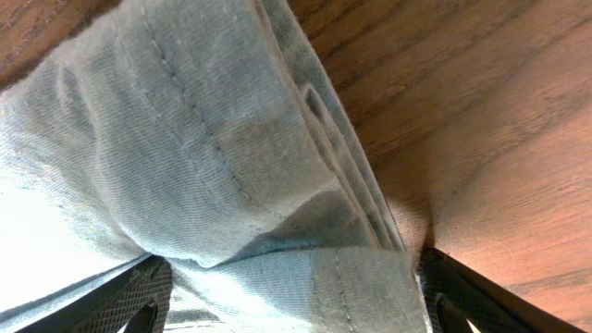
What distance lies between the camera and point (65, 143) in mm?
76

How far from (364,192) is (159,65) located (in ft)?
0.187

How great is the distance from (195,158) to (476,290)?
0.235ft

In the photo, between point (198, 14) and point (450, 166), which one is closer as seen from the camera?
point (198, 14)

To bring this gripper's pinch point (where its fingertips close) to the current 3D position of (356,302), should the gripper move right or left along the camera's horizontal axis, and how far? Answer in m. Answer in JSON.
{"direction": "right", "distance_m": 0.017}

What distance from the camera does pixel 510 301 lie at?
0.204 feet

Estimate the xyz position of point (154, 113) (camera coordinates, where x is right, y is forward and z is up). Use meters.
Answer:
(-0.031, 0.066, 0.011)

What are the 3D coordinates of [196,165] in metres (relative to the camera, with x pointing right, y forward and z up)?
(-0.023, 0.070, 0.000)

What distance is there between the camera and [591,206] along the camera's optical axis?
84 millimetres

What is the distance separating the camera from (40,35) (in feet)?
0.220

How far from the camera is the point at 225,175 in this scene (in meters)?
0.070

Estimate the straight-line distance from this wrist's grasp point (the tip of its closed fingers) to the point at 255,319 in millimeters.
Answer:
18

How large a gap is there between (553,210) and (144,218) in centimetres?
11.4

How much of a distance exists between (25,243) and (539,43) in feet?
0.491

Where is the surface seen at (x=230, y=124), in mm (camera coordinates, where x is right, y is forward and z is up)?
(-14, 66, 9)

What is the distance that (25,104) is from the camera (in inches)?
2.80

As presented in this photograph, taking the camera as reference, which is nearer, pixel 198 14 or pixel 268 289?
pixel 198 14

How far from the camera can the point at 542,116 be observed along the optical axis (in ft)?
0.239

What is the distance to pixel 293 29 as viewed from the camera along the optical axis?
63mm

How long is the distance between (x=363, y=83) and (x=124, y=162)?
6.1 centimetres

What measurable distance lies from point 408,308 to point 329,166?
0.151 ft

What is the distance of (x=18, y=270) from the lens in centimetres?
9.8

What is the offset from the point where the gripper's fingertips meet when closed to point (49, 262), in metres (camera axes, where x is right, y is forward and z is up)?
(-0.079, 0.001, 0.003)
